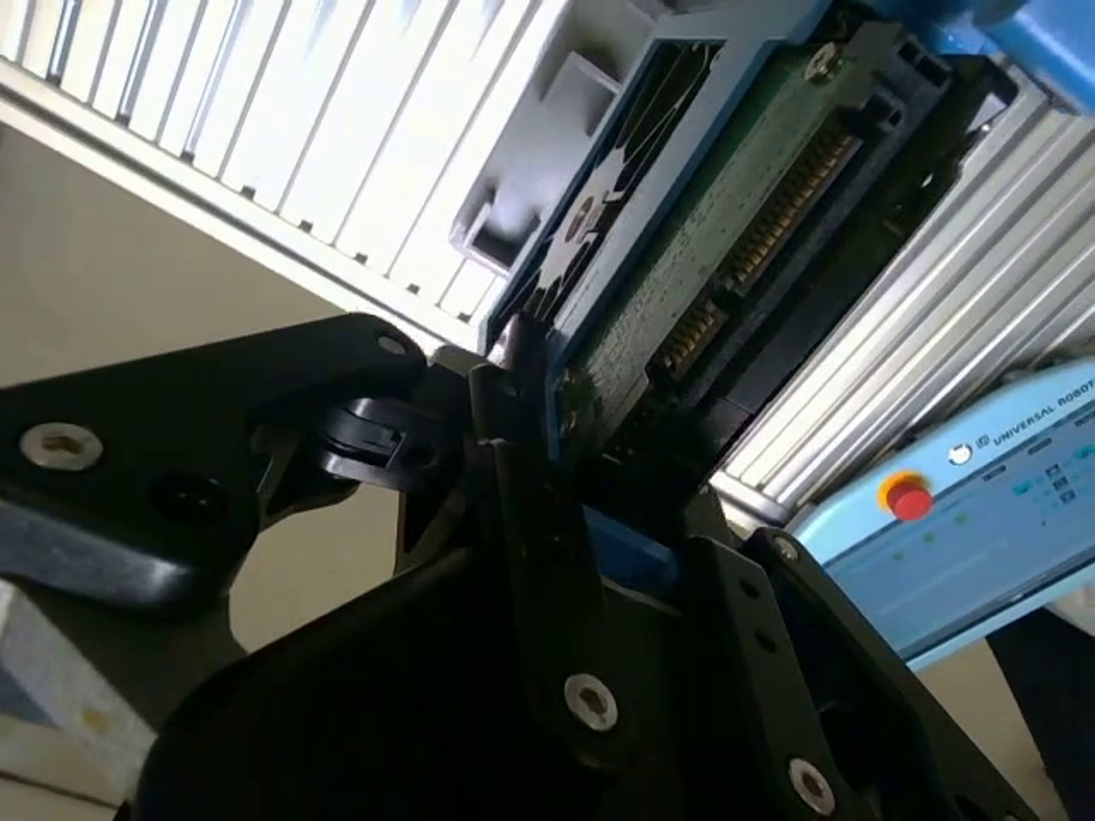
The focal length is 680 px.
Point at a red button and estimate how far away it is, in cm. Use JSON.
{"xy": [911, 500], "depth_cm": 49.1}
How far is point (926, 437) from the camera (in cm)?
49.8
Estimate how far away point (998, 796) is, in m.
0.081
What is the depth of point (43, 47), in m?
0.391
